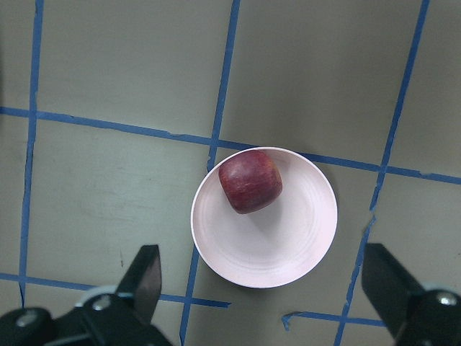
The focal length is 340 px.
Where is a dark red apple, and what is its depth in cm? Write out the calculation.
Pixel: (250, 179)
Endpoints: (238, 154), (264, 206)
Size in the image = √((264 - 238)² + (206 - 154)²) = 58 px
Actual size ≈ 7.0 cm
Distance from the camera = focal length × actual size / size in the image = 340 × 7.0 / 58 = 41.0 cm
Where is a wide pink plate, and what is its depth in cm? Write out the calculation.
Pixel: (264, 248)
Endpoints: (199, 250), (330, 185)
Size in the image = √((330 - 199)² + (250 - 185)²) = 146 px
Actual size ≈ 19.6 cm
Distance from the camera = focal length × actual size / size in the image = 340 × 19.6 / 146 = 45.6 cm
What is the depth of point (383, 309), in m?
0.124
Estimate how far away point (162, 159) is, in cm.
45.8
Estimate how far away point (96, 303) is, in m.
0.099
